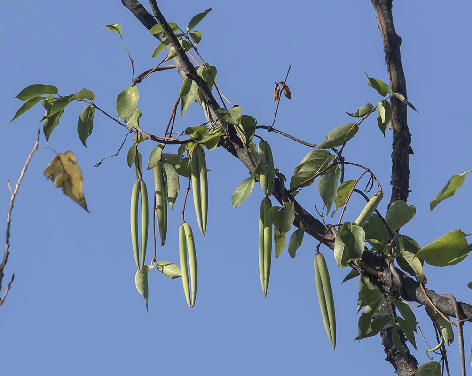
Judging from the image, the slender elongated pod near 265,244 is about 116 millimetres long.
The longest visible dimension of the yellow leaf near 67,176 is 69 millimetres.
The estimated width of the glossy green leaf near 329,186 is 26 millimetres.
